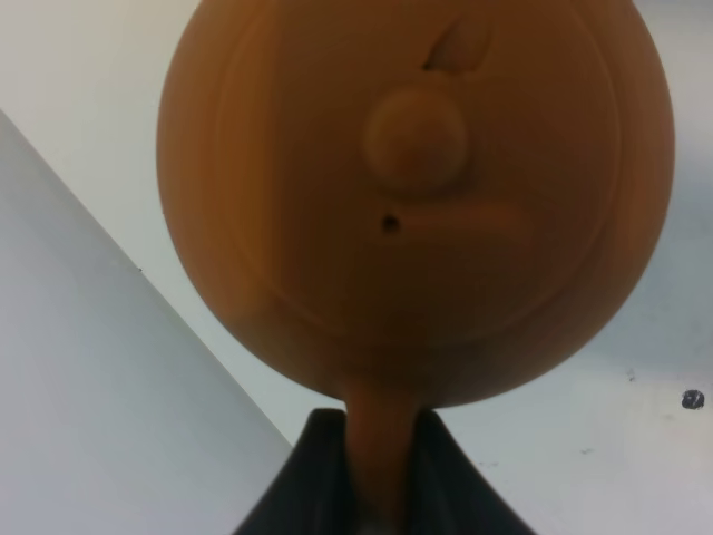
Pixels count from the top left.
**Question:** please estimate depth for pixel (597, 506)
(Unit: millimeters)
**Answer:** The camera is 267 mm from pixel (597, 506).

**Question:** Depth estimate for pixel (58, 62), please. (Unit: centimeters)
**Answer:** Looks like 26.8 cm.

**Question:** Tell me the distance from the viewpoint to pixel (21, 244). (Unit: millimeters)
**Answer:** Estimated at 330 mm.

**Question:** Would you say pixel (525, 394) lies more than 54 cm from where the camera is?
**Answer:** No.

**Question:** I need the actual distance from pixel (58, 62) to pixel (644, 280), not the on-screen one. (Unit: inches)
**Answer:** About 9.0 in apart.

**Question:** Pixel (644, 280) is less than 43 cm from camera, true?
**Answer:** Yes.

